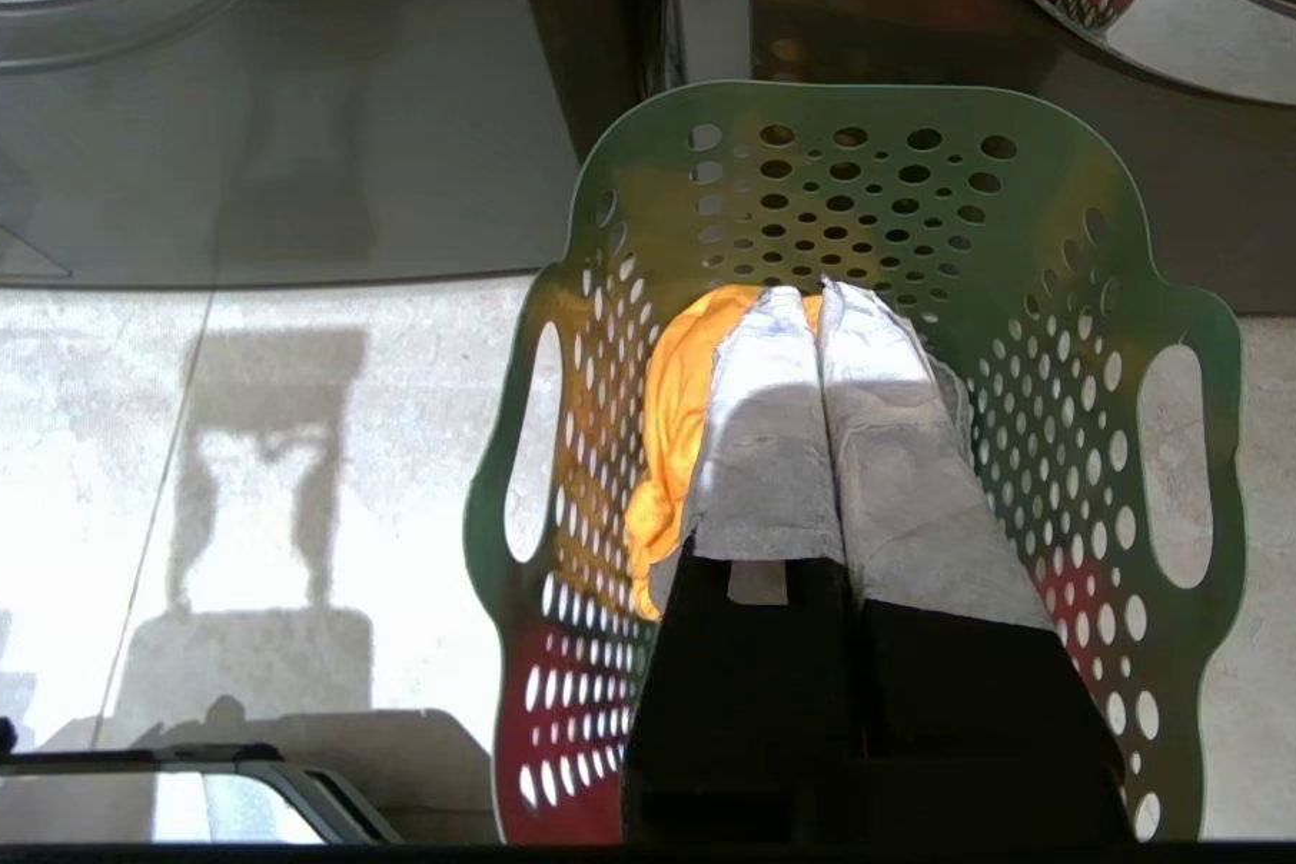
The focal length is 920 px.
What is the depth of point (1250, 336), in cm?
74.1
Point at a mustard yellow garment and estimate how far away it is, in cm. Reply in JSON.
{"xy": [680, 372], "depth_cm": 58.3}
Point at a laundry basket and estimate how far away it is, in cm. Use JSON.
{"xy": [934, 193], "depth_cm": 52.3}
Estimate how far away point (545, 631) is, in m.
0.404
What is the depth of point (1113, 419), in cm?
43.5
